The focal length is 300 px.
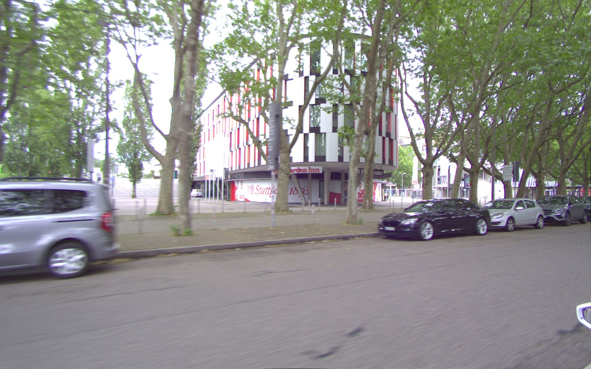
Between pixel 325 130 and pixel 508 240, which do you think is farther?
pixel 325 130

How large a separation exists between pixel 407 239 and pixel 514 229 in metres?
6.10

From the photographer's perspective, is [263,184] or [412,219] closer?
[412,219]

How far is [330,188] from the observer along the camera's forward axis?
44.2 metres

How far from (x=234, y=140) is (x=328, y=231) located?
38.1m

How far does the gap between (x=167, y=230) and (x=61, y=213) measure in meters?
4.56

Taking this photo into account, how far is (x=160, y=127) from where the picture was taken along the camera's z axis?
16036 millimetres

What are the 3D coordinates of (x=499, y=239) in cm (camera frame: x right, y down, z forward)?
(653, 165, 981)

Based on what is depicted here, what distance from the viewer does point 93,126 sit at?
1281 inches

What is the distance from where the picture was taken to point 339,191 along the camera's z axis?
45067 mm

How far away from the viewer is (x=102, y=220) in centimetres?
591

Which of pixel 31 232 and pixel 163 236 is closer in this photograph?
pixel 31 232

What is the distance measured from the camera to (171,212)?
53.2ft

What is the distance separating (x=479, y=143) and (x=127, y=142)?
60185 millimetres

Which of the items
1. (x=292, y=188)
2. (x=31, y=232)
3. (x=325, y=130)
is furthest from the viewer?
(x=292, y=188)

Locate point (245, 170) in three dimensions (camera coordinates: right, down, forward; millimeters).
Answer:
(-7983, -2352, 46585)

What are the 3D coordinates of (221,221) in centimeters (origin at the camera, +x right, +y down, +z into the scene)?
(-337, 149, 1344)

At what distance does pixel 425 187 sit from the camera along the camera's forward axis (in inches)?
1070

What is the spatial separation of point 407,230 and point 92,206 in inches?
355

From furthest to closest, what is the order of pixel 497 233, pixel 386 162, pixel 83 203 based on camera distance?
pixel 386 162, pixel 497 233, pixel 83 203

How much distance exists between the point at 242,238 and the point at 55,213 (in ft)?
16.1

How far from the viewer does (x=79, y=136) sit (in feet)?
112

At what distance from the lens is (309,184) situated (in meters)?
40.4
